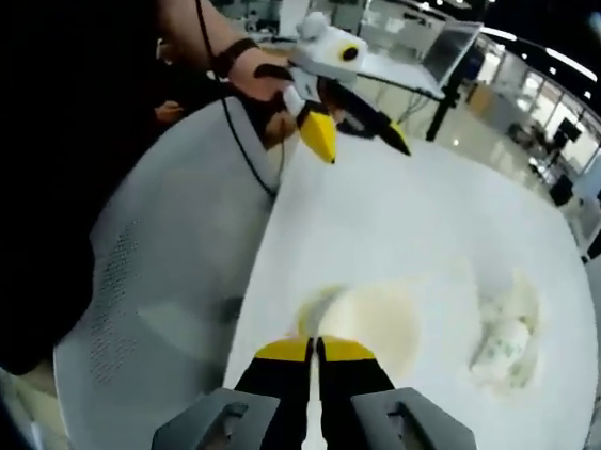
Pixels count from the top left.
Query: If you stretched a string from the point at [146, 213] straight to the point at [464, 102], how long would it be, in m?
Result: My estimate is 5.706 m.
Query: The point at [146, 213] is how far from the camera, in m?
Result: Approximately 0.187 m.
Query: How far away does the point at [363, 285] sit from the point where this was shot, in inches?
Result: It's about 11.0 in away.
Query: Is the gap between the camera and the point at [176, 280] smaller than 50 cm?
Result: yes
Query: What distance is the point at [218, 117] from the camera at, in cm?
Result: Depth: 25.0 cm.
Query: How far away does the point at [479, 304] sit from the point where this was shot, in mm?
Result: Around 264 mm.
